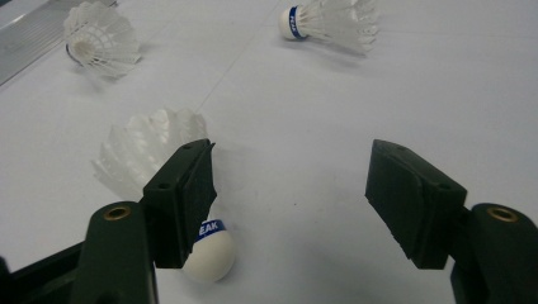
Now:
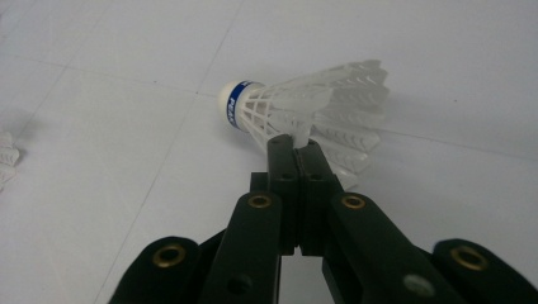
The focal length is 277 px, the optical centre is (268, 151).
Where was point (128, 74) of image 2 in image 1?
[214, 21]
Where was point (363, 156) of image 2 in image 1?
[368, 42]
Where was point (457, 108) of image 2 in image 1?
[423, 22]
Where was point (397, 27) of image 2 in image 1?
out of view
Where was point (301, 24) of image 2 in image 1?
out of view
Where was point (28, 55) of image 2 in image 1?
[141, 18]
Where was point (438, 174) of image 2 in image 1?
[413, 46]
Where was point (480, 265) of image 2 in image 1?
on the gripper
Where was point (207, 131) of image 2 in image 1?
[269, 40]
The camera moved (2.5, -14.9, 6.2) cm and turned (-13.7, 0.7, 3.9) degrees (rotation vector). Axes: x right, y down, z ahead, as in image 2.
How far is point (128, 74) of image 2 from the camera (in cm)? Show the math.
Same point in image 1: (214, 21)
Lens distortion: small
With the camera's turn undone = (214, 21) rotated by (13.7, -0.7, -3.9) degrees = (189, -67)
Parallax in y = -67 - 74 = -141 px
Pixels from centre = -67 - 151 = -218 px
Depth = (focal length * move down - pixels from centre * move ahead) / parallax = (277 * (-14.9) - (-218) * 6.2) / (-141) = (-4127.3 - (-1351.6)) / (-141) = -2775.7 / (-141) = 19.7 cm
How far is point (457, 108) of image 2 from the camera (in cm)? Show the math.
Same point in image 1: (423, 22)
Lens distortion: small
With the camera's turn undone = (423, 22) rotated by (13.7, -0.7, -3.9) degrees = (431, -82)
Parallax in y = -82 - 108 = -190 px
Pixels from centre = -82 - 151 = -233 px
Depth = (focal length * move down - pixels from centre * move ahead) / parallax = (277 * (-14.9) - (-233) * 6.2) / (-190) = (-4127.3 - (-1444.6)) / (-190) = -2682.7 / (-190) = 14.1 cm
